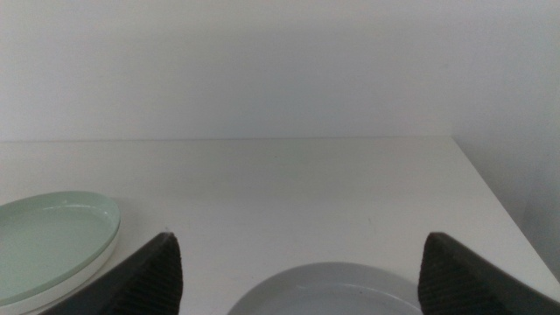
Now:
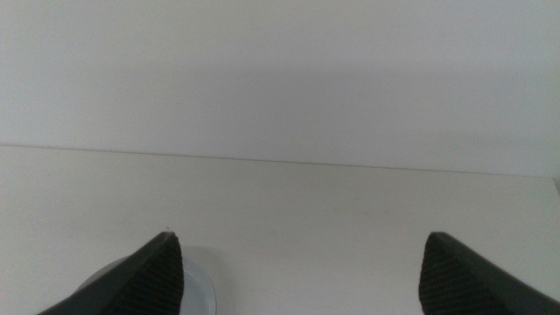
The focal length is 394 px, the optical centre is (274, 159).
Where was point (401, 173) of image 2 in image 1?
[319, 141]
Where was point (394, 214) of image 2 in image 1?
[311, 164]
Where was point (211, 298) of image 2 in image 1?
[115, 224]
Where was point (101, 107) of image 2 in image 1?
[22, 83]
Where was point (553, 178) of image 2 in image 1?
[453, 139]
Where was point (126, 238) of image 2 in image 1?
[28, 192]
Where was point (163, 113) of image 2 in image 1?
[86, 87]
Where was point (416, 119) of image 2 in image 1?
[326, 81]
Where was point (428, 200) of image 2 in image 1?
[343, 154]
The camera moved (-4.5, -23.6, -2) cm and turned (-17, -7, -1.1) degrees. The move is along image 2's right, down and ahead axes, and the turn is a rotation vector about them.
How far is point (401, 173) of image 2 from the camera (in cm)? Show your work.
In image 1: (319, 141)
Lens distortion: small
With the camera's turn undone = (319, 141) rotated by (17, 7, 1.1) degrees = (375, 18)
Parallax in y = 18 - 173 = -155 px
Pixels from centre = 18 - 159 = -141 px
Depth = (focal length * move down - pixels from centre * move ahead) / parallax = (394 * (-23.6) - (-141) * (-2)) / (-155) = (-9298.4 - 282) / (-155) = -9580.4 / (-155) = 61.8 cm
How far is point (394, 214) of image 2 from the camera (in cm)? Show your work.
In image 1: (311, 164)
Lens distortion: small
With the camera's turn undone = (311, 164) rotated by (17, 7, 1.1) degrees = (364, 44)
Parallax in y = 44 - 214 = -170 px
Pixels from centre = 44 - 159 = -115 px
Depth = (focal length * move down - pixels from centre * move ahead) / parallax = (394 * (-23.6) - (-115) * (-2)) / (-170) = (-9298.4 - 230) / (-170) = -9528.4 / (-170) = 56.0 cm
